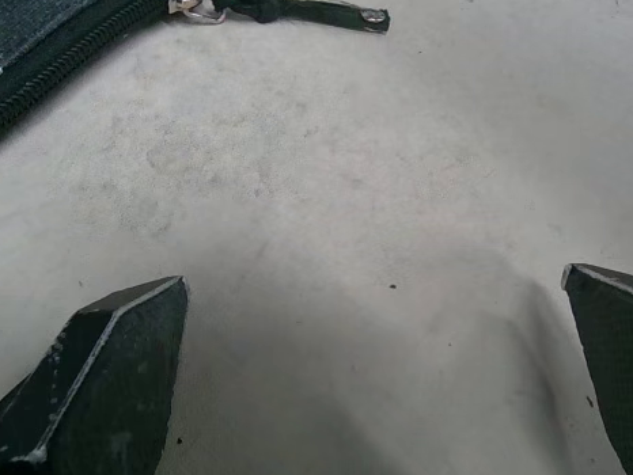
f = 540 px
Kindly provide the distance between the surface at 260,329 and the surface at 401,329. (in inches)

Roughly 1 inch in a straight line.

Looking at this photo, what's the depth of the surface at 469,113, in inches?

Depth: 6 inches.

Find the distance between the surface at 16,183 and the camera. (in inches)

Somewhere near 5 inches.

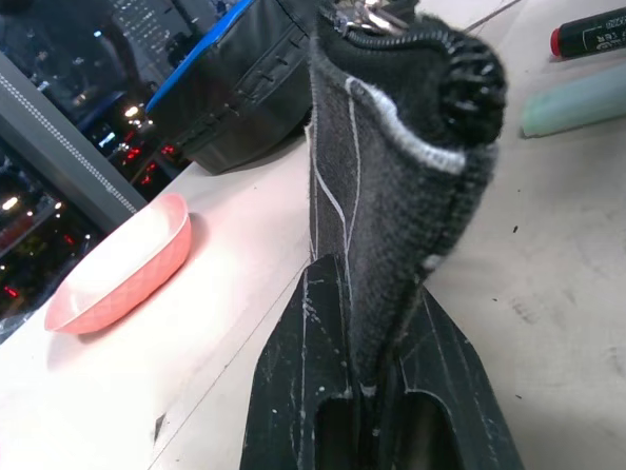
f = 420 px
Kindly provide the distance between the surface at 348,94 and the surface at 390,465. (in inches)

Roughly 2 inches in a straight line.

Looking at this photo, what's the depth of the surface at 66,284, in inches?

Depth: 15 inches.

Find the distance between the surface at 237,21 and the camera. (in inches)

Somewhere near 14 inches.

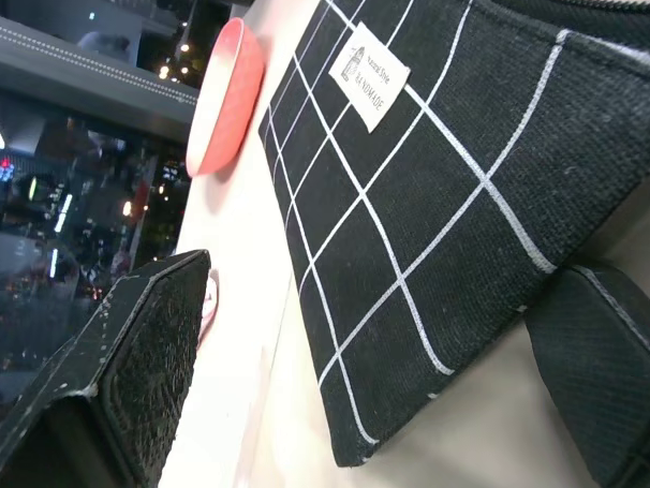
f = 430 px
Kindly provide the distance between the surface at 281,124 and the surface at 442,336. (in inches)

Roughly 7 inches in a straight line.

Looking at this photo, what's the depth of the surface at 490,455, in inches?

Depth: 4 inches.

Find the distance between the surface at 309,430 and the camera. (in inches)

Somewhere near 7 inches.

